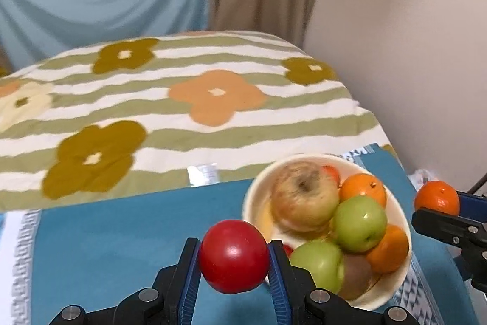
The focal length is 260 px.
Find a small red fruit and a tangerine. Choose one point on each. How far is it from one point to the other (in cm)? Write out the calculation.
Small red fruit: at (232, 252), depth ≈ 10.0 cm
Tangerine: at (435, 194), depth ≈ 13.7 cm
Offset across the image ≈ 13.7 cm
Depth offset = 13.7 − 10.0 = 3.7 cm
Distance = √(offset across the image² + depth offset²) = √(13.7² + 3.7²) = 14.2 cm
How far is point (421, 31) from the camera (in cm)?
59.5
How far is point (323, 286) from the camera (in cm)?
18.3
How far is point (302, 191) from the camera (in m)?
0.243
